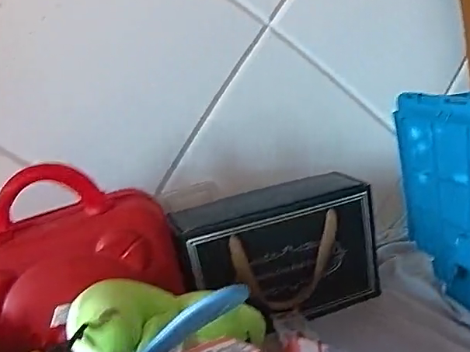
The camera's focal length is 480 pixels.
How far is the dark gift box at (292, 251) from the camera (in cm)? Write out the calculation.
Real size: about 27.1 cm
Opposite edges: (187, 277), (373, 231)
Size in pixels = sqrt((373 - 187)^2 + (277 - 231)^2) = 192 px
Depth = focal length * real size / size in pixels = 480 * 27.1 / 192 = 67.8 cm
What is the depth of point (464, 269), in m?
0.534
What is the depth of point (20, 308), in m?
0.499
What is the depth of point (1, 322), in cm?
50.0
